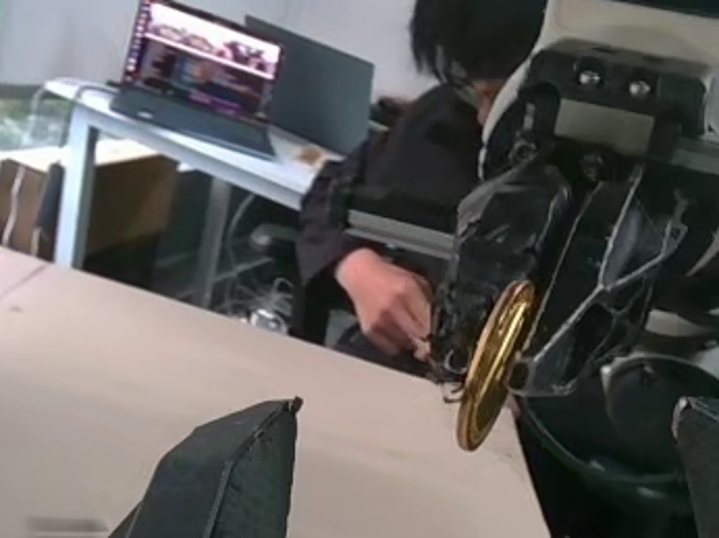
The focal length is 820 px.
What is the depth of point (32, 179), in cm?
139.8
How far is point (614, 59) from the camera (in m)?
0.166
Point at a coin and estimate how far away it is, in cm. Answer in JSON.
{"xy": [493, 360], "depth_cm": 12.2}
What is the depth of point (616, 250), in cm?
13.9
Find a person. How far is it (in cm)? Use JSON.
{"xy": [414, 192], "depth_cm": 93.4}
